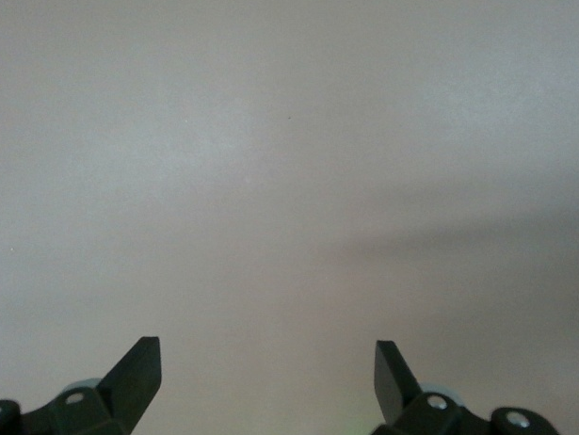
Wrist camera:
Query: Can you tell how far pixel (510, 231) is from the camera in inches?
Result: 23.5 inches
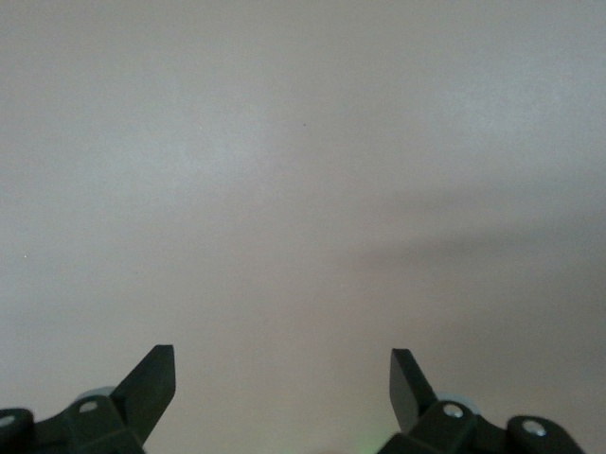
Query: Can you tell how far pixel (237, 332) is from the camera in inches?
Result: 25.2 inches
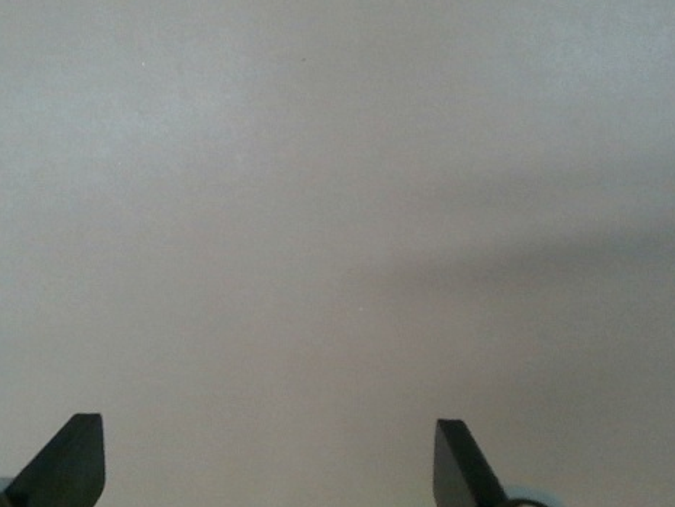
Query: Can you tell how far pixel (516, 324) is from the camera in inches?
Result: 24.8 inches
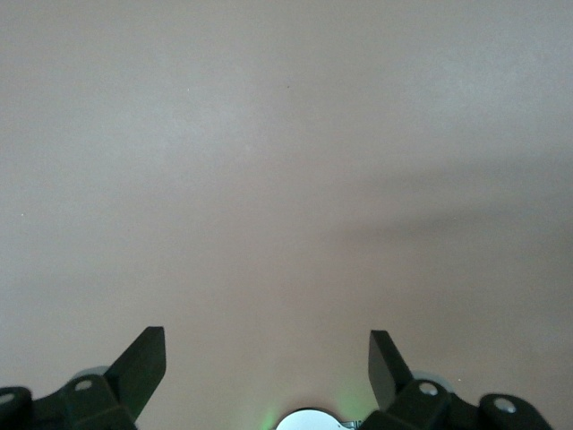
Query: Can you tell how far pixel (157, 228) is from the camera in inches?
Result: 24.6 inches
